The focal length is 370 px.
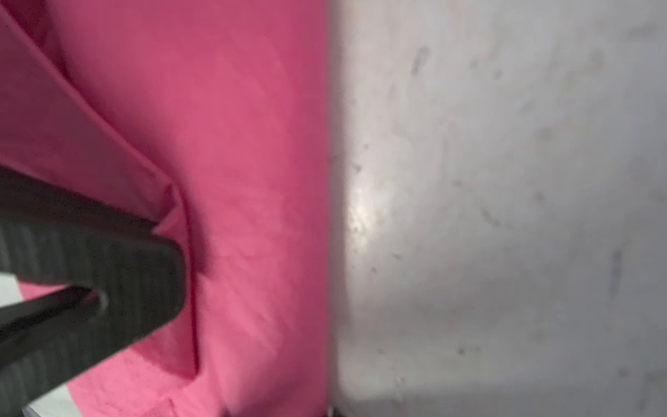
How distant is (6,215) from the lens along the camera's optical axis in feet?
0.15

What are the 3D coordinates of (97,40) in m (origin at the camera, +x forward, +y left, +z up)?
(0.060, 0.040, 0.027)

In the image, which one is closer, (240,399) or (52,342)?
(52,342)

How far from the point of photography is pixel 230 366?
3.13 inches

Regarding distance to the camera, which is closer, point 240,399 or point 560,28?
point 560,28

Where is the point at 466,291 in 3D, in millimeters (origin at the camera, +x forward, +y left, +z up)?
(68, -22, -13)

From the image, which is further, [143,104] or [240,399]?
[240,399]

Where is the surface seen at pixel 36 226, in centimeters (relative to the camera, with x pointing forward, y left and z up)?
(5.0, 4.4, -0.2)

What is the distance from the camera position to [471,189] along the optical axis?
61 mm

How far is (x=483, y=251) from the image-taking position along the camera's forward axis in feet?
0.21

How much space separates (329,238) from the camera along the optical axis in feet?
0.25

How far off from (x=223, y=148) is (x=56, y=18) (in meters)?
0.04

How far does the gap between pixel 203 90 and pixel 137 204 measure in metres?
0.03

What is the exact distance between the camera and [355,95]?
0.205 ft

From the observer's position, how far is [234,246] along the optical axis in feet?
0.23

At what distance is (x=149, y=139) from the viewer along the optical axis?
6.5 centimetres

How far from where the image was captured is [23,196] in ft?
0.18

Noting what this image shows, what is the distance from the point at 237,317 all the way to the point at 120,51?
0.167ft

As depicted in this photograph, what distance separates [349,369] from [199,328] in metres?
0.04

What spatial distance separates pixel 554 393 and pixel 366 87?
58mm

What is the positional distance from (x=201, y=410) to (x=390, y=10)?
0.310 feet
